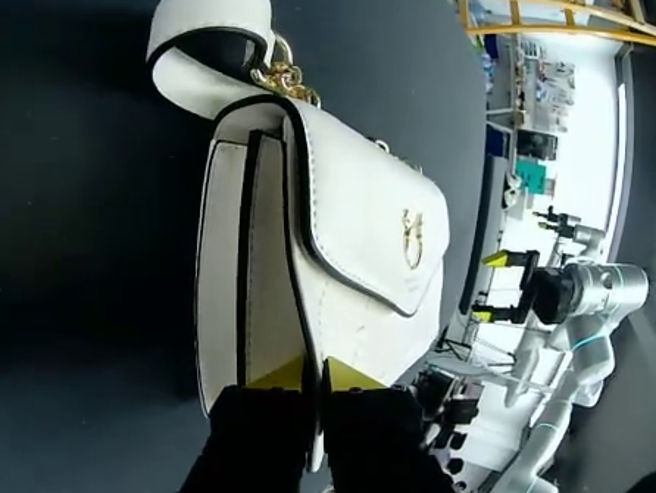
The spot at pixel (315, 271) sits 10.1 cm from the camera.
The spot at pixel (568, 270) sits 44.4 cm from the camera.
The spot at pixel (499, 445) sits 399.4 cm from the camera.
The spot at pixel (365, 87) sits 21.0 cm from the camera.
The spot at pixel (333, 94) sits 18.2 cm from the camera.
